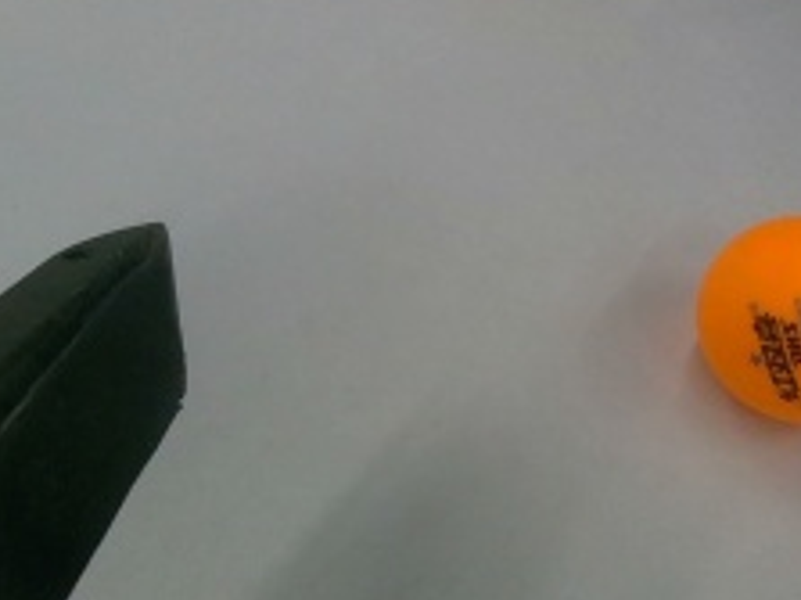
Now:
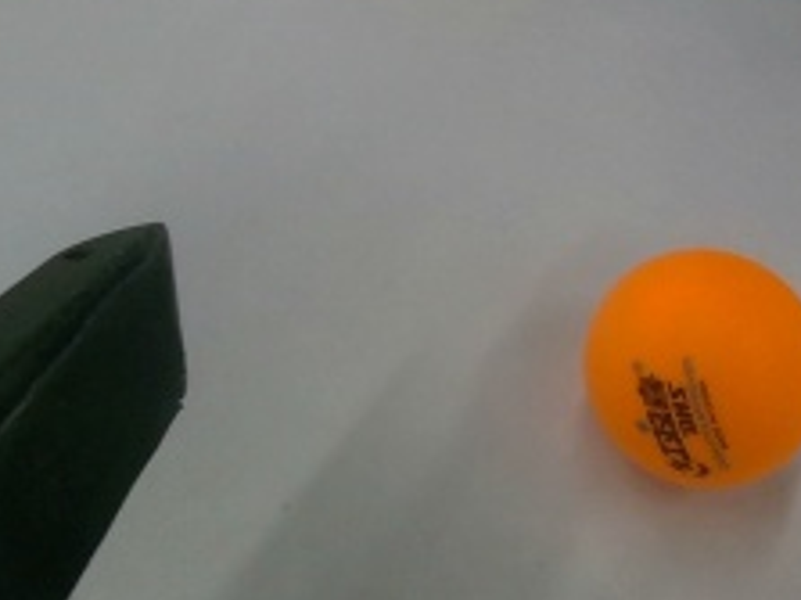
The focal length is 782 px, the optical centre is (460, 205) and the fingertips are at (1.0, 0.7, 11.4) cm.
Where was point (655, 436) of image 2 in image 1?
[767, 368]
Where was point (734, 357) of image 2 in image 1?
out of view
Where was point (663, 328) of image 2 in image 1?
[776, 276]
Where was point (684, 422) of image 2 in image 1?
[795, 353]
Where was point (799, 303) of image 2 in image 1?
out of view
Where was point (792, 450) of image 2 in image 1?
out of view
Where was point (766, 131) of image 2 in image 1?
out of view
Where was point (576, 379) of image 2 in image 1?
[688, 327]
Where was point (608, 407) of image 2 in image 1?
[720, 348]
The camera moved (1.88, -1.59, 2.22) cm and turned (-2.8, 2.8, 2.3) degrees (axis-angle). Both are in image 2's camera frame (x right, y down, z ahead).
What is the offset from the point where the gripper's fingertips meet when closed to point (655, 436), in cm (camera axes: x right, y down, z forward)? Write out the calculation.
Match in image 1: (767, 368)
Lens distortion: small
Without the rotation = (767, 368) rotated by (2.8, -2.8, -2.3) degrees = (727, 315)
Parallax in y = 315 − 436 = -121 px
Pixels from centre = 315 − 205 = 110 px
Depth = (focal length × move down − pixels from centre × move ahead) / parallax = (782 × (-1.59) − 110 × 2.22) / (-121) = (-1243.38 − 244.2) / (-121) = -1487.58 / (-121) = 12.3 cm
Right of the camera = (x − centre x) × depth / focal length = (655 − 460) × 12.3 / 782 = 3.1 cm
Down from the camera = (y − centre y) × depth / focal length = (436 − 205) × 12.3 / 782 = 3.6 cm
Offset = (right, down, depth) − fingertips = (3.1, 3.6, 12.3) − (1.0, 0.7, 11.4) = (2.1, 2.9, 0.9) cm
Would the fingertips close on that exact spot? no
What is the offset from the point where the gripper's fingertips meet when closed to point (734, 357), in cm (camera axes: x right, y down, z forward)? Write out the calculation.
Match in image 1: out of view, so can't triangulate
Depth by eye ≈ 11.9 cm
Right of the camera = (x − centre x) × depth / focal length = (734 − 460) × 11.9 / 782 = 4.2 cm
Down from the camera = (y − centre y) × depth / focal length = (357 − 205) × 11.9 / 782 = 2.3 cm
Offset = (right, down, depth) − fingertips = (4.2, 2.3, 11.9) − (1.0, 0.7, 11.4) = (3.2, 1.6, 0.5) cm
Would the fingertips close on that exact spot? maybe
